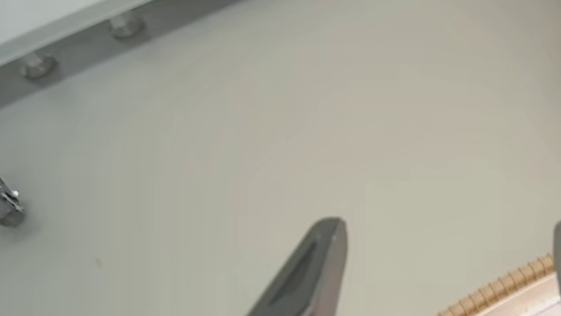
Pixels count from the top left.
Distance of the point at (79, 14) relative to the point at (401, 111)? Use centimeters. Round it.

34 centimeters

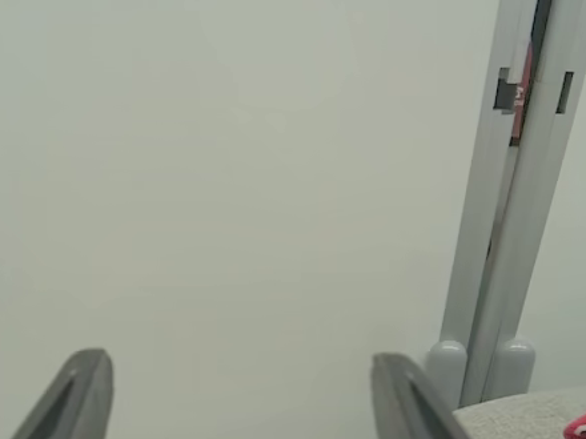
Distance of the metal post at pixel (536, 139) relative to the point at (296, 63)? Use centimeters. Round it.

23 centimeters

